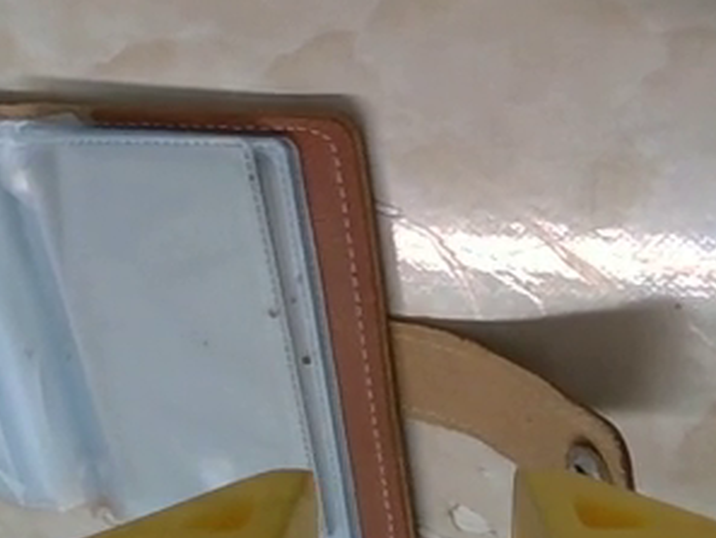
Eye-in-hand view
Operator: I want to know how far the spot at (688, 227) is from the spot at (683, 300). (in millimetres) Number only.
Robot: 13
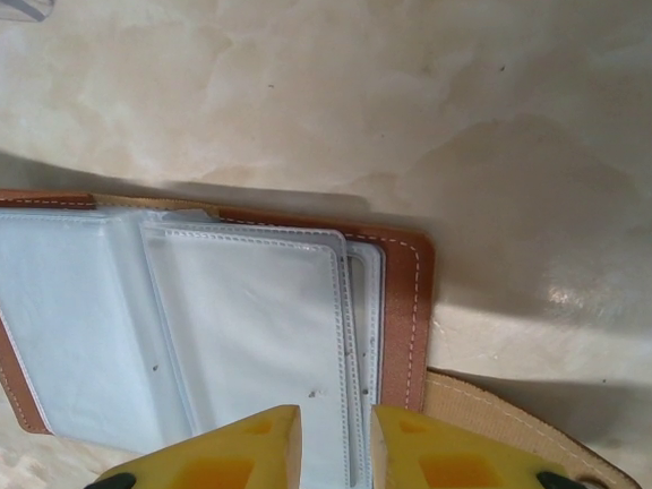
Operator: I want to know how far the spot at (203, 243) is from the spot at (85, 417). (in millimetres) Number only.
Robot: 103
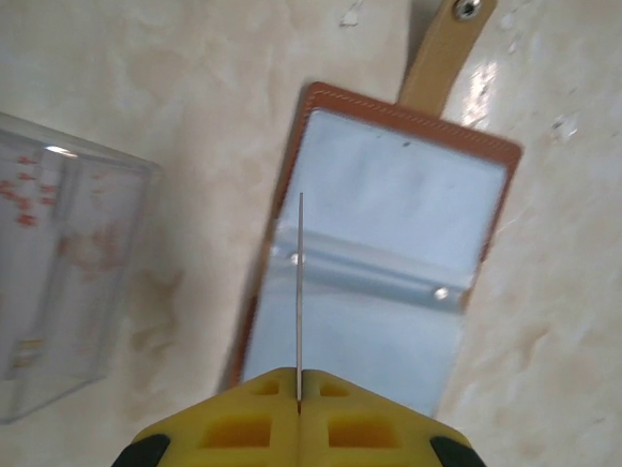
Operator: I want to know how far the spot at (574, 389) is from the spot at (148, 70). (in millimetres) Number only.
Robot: 266
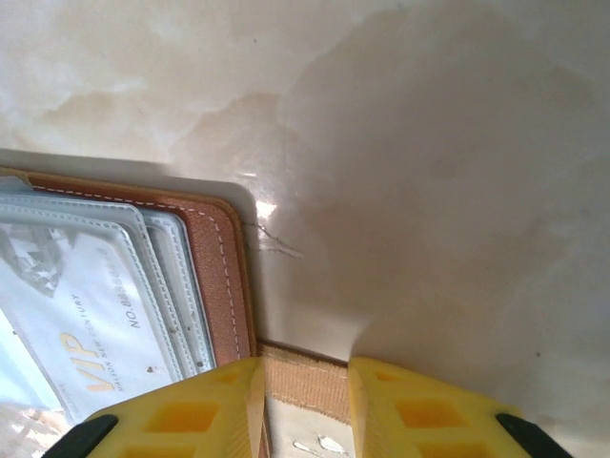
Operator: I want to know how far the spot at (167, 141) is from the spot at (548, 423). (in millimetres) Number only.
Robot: 101
